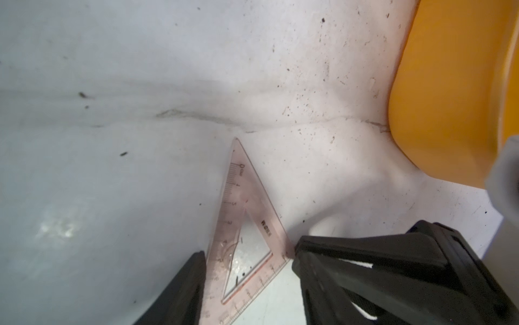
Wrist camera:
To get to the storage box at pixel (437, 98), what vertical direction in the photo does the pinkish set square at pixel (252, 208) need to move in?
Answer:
up
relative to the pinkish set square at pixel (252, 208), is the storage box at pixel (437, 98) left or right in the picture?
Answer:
right
